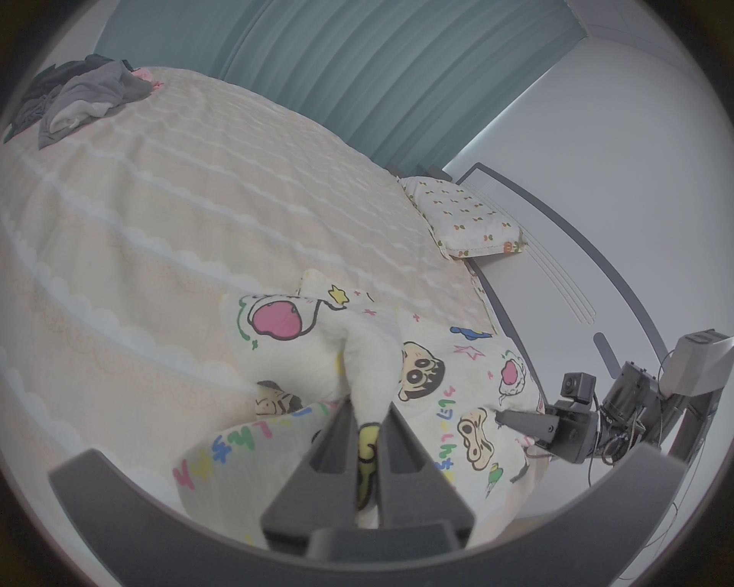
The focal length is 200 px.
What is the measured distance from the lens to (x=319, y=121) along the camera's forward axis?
3.365ft

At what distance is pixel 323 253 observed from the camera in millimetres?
238

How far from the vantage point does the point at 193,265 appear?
0.129 meters

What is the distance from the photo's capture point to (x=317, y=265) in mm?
218

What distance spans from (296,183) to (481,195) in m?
1.058

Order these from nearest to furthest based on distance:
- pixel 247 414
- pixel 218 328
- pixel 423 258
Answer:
1. pixel 247 414
2. pixel 218 328
3. pixel 423 258

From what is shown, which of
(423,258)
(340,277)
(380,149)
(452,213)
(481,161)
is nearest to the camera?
(340,277)

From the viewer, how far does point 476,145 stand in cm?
110.2

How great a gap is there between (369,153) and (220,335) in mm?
1561

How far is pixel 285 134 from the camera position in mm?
457

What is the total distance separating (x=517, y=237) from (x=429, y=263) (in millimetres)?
545

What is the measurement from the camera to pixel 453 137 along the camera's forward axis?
3.857ft

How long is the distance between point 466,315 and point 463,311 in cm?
1.1

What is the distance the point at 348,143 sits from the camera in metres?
1.174

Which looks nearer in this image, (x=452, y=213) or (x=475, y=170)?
(x=452, y=213)

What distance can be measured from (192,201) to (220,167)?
3.86 inches

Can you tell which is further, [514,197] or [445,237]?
[514,197]

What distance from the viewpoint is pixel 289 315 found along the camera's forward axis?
112mm

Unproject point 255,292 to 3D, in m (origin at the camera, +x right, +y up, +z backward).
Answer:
(-0.093, 0.001, -0.155)

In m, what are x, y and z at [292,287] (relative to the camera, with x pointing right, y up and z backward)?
(-0.069, 0.006, -0.181)

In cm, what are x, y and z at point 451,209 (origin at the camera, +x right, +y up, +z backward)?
(37.4, 36.7, -78.1)

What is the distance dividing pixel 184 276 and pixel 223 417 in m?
0.109

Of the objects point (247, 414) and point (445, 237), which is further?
point (445, 237)
